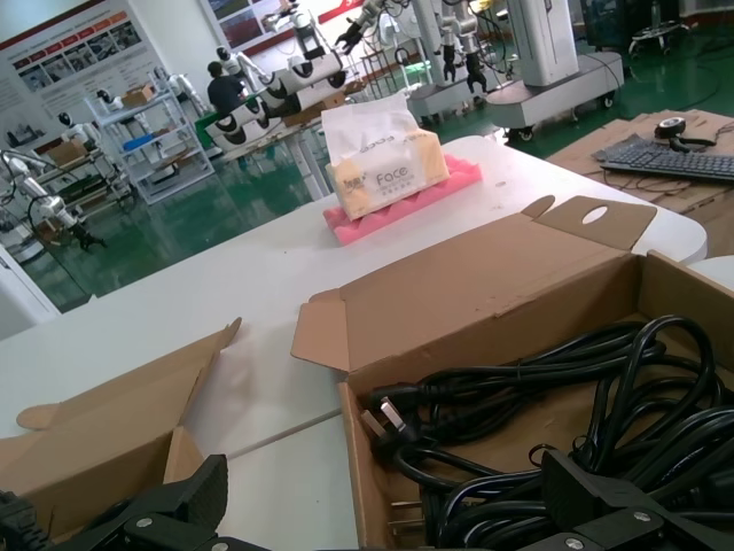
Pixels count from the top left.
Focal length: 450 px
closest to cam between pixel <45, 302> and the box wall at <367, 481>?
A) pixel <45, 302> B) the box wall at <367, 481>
B)

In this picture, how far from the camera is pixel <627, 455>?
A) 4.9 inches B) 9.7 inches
B)

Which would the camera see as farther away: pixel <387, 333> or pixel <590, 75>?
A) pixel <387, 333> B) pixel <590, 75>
B)

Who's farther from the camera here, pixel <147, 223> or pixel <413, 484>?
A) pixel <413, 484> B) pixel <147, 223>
B)

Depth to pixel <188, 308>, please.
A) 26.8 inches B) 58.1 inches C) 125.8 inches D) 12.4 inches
A)

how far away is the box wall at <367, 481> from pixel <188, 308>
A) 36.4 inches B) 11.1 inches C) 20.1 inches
C)

